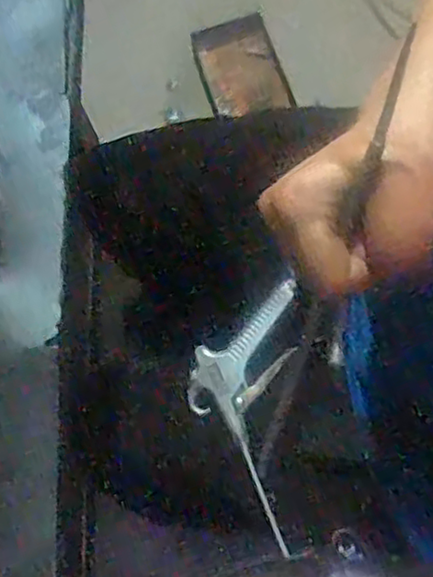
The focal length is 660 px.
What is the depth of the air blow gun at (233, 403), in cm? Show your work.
Edge pixels: (291, 275), (281, 554)
Actual size ≈ 21.8 cm
Size in pixels = √((291 − 281)² + (554 − 275)²) = 279 px
Depth = focal length × actual size / size in pixels = 660 × 21.8 / 279 = 51.6 cm
